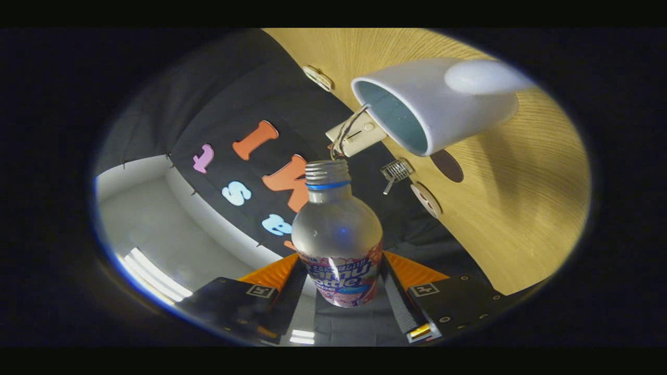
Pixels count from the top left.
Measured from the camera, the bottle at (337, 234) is 10 cm away.
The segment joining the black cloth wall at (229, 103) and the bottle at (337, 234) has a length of 106 cm.
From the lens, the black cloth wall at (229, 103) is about 69 cm away.
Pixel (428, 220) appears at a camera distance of 128 cm.
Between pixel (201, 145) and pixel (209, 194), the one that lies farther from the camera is pixel (209, 194).
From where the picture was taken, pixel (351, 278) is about 11 cm away.
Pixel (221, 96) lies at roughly 66 cm from the camera.
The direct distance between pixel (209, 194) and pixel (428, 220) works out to 176 cm.
